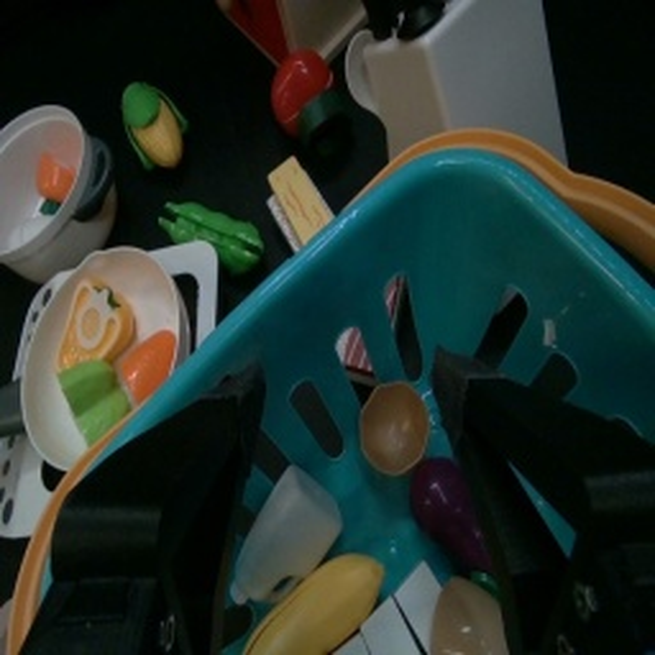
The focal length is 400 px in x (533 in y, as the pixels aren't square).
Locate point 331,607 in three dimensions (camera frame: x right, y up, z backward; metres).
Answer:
(0.002, -0.116, -0.222)

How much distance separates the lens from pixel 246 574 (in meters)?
0.235

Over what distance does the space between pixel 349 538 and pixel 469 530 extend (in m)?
0.079

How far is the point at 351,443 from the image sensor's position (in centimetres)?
26.9

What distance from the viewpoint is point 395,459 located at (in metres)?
0.237

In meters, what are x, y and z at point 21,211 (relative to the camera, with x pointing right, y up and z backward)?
(-0.331, 0.096, -0.431)

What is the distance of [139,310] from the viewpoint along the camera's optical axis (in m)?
0.330

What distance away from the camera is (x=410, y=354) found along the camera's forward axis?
26.7 centimetres

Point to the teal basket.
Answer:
(512,257)

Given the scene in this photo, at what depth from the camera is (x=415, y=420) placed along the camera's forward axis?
23.9 centimetres

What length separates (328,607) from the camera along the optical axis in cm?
22.2

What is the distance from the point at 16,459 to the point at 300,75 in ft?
1.166

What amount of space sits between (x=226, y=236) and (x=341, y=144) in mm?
129

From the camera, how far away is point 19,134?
16.63 inches

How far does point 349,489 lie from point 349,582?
5.0cm
